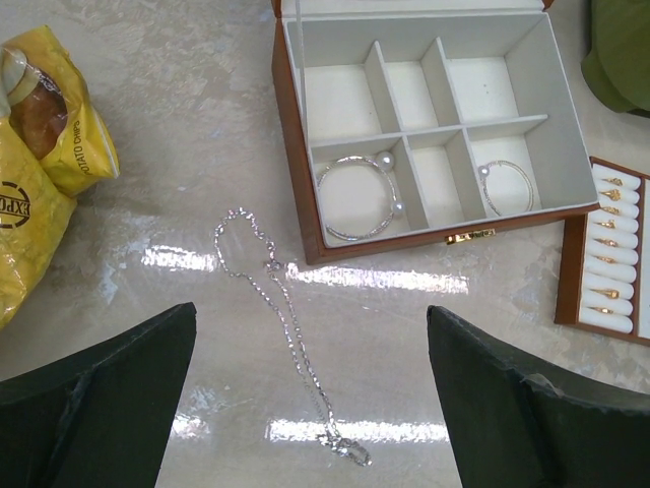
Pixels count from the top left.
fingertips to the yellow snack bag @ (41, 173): 18 cm
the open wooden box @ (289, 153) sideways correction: left 2 cm
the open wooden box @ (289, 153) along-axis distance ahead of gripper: 18 cm
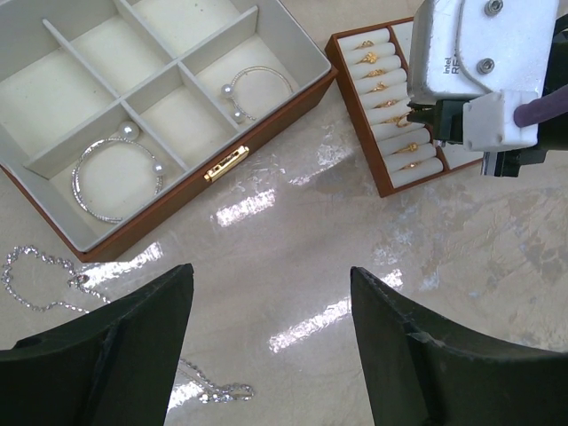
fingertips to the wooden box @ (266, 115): 14 cm
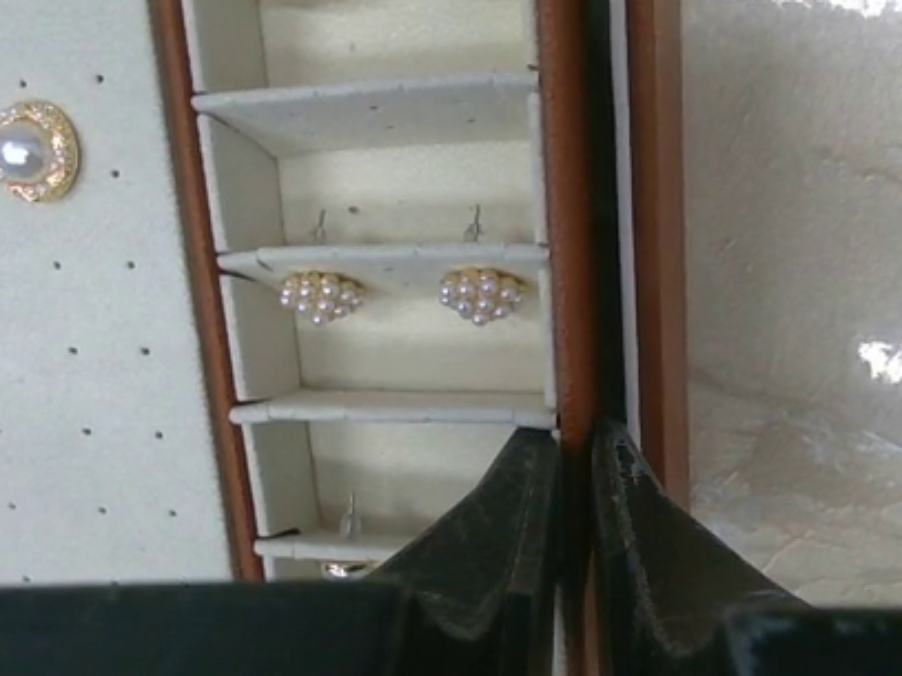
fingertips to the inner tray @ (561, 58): 6 cm
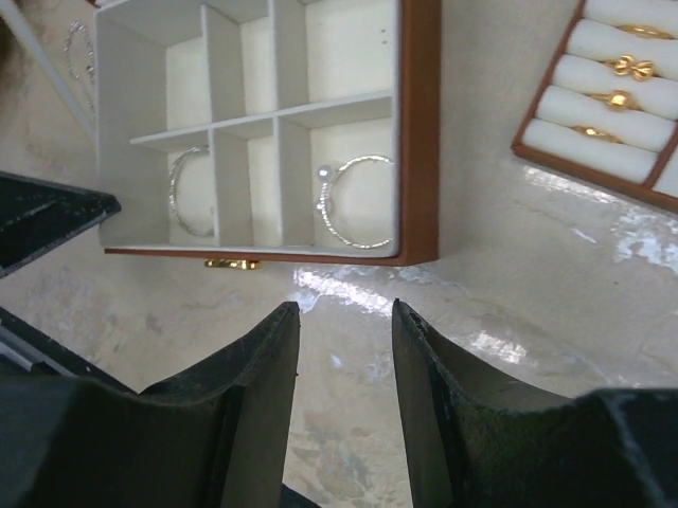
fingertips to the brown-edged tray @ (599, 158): 14 cm
